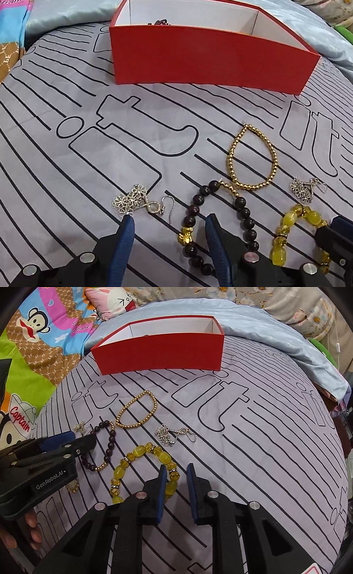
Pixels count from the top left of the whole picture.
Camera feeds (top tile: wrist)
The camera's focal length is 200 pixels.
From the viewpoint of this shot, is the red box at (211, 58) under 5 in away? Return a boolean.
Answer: False
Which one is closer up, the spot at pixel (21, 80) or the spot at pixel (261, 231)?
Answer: The spot at pixel (261, 231)
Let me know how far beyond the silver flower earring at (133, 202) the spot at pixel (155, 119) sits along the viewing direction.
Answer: 1.8 in
